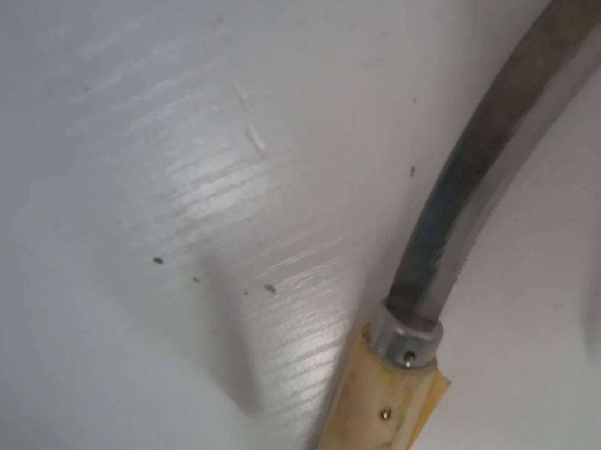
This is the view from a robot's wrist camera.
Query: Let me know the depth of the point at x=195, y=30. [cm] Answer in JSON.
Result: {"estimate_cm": 8.4}
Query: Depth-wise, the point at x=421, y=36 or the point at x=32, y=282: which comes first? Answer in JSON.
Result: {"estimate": "point at x=421, y=36"}
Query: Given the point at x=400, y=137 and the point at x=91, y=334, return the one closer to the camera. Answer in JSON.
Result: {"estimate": "point at x=400, y=137"}
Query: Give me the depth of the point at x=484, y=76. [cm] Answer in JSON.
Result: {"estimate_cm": 7.7}
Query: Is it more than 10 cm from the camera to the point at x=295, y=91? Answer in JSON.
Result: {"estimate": false}
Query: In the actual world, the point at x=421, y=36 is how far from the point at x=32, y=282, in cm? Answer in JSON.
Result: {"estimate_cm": 10.3}
